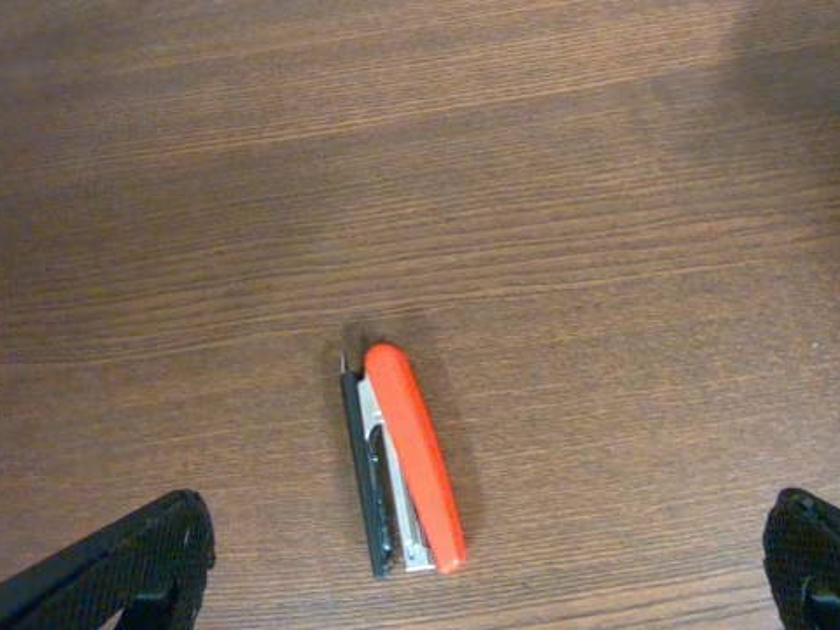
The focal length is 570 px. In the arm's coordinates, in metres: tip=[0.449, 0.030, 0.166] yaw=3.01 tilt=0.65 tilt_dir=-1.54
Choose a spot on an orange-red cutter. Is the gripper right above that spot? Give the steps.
Orange-red cutter: at (394, 445)
Spot straight below the gripper: (537, 456)
Error right in the image ≈ -0.063 m
Error up in the image ≈ 0.005 m
Image right, in the arm's axes = (cos(yaw), sin(yaw)) = (cos(3.01), sin(3.01)) = (-0.991, 0.131)
Image up, in the arm's axes = (-sin(yaw), cos(yaw)) = (-0.131, -0.991)
Move = error right × image right + error up × image up = -0.063 × (-0.991, 0.131) + 0.005 × (-0.131, -0.991) = (0.062, -0.013) m
Target = tip + move = (0.449, 0.030) + (0.062, -0.013) = (0.511, 0.017) m
Distance to move = √(0.062² + (-0.013)²) = 0.063 m
Lined up (within 0.02 m)? 0.063 ≥ 0.02, so no
